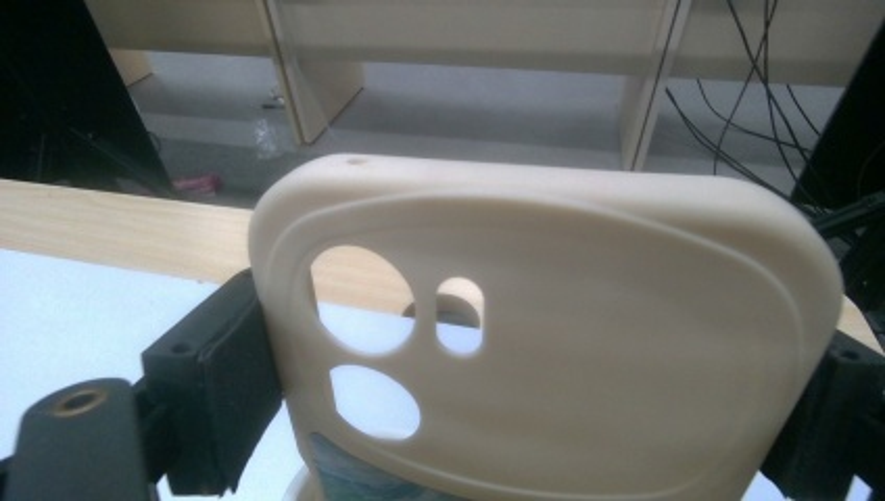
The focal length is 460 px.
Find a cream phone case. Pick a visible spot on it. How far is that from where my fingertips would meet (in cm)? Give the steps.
Where the fingertips would meet: pixel (478, 277), depth ≈ 11.2 cm
Cream phone case: pixel (583, 345), depth ≈ 6.7 cm
Ahead = object depth - fingertip depth = 6.7 - 11.2 = -4.5 cm
Right of the fingertips ≈ 1.2 cm
Down from the fingertips ≈ 0.7 cm
Straight-line distance = √(ahead² + right² + down²) = √((-4.5)² + 1.2² + 0.7²) = 4.7 cm
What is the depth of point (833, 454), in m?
0.066
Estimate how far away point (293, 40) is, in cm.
147.7
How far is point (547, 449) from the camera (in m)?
0.076
